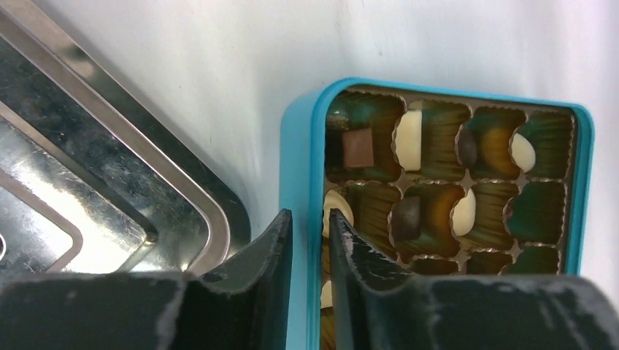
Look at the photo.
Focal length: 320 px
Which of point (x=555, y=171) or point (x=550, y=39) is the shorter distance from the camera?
Point (x=555, y=171).
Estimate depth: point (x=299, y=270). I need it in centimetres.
13.6 centimetres.
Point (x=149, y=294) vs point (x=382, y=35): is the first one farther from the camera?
No.
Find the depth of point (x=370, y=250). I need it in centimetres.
9.4 centimetres.
